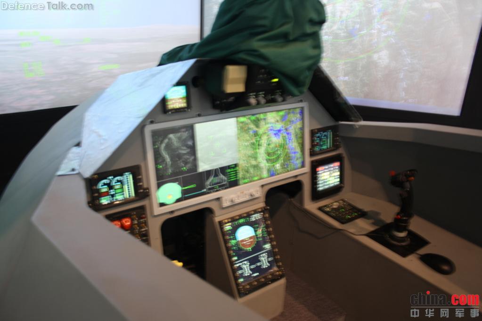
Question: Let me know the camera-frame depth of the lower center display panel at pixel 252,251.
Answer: About 133.3 centimeters

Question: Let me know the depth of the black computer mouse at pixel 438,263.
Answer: About 113.8 centimeters

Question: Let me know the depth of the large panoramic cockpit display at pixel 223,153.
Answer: About 127.3 centimeters

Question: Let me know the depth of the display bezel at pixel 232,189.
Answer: About 131.0 centimeters

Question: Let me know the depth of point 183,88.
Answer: About 116.2 centimeters

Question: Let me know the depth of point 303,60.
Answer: About 108.9 centimeters

